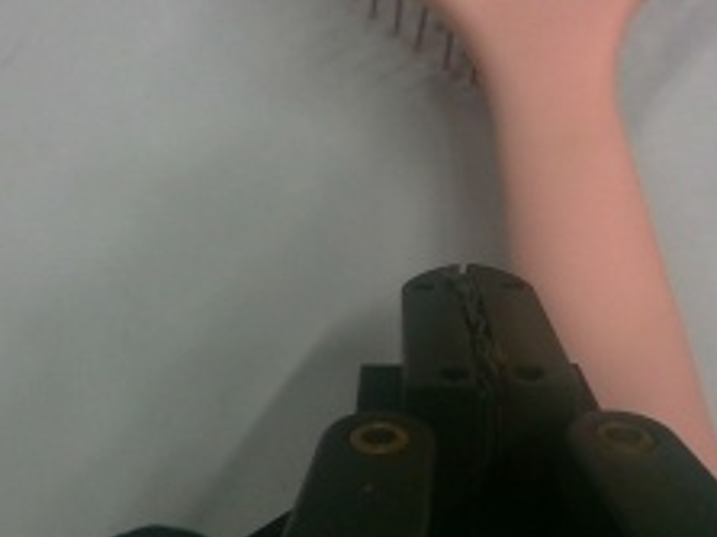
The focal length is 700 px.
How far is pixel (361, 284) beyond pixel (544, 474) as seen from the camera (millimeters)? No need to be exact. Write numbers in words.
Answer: fifty-three millimetres
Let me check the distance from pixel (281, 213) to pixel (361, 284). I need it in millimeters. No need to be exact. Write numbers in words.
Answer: twenty-one millimetres
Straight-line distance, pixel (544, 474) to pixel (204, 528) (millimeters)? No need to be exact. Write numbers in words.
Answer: seventy millimetres
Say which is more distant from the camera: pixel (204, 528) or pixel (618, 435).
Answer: pixel (204, 528)
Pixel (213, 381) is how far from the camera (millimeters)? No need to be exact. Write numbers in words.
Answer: one hundred twenty-eight millimetres
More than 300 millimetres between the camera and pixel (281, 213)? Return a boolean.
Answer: false
